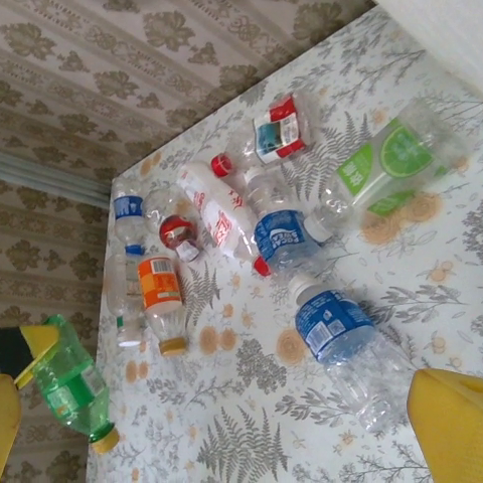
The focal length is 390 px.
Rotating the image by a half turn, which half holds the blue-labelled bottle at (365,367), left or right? Left.
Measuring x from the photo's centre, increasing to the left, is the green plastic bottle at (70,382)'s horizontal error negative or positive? Positive.
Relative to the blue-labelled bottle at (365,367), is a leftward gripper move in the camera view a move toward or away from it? Away from.
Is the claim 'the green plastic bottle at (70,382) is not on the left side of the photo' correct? No.
